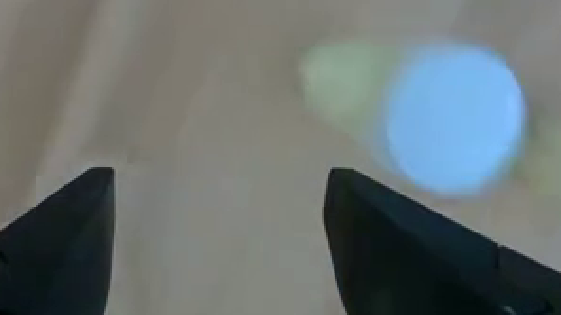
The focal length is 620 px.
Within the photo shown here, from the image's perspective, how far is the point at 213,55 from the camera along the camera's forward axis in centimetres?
16.5

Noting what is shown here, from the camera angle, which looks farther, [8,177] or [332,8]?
[8,177]

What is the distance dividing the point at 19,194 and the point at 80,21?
6.4 centimetres

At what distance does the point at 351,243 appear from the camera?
97 mm

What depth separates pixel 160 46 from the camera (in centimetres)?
16.1

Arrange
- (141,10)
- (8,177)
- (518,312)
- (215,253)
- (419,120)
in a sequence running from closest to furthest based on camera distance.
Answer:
(518,312) < (419,120) < (141,10) < (215,253) < (8,177)

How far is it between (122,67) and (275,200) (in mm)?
58

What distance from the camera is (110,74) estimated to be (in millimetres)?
159

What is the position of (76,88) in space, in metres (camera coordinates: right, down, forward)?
(-0.055, -0.018, 0.158)

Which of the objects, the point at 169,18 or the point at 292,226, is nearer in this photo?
the point at 169,18

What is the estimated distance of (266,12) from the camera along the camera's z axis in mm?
166

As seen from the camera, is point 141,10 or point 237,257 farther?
point 237,257

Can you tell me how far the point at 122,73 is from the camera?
0.16 meters

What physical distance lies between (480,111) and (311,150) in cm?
6.8

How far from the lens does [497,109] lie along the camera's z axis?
0.12m

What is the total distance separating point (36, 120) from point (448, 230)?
154 millimetres

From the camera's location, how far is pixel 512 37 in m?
0.19

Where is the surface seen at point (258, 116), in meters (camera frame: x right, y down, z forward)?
(-0.007, -0.012, 0.173)

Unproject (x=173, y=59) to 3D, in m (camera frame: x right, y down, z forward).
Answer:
(-0.029, -0.026, 0.163)

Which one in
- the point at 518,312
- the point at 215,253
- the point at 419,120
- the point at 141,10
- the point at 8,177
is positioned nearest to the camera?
the point at 518,312

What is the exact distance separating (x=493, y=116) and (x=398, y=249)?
4.6 centimetres

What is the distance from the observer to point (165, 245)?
0.575ft
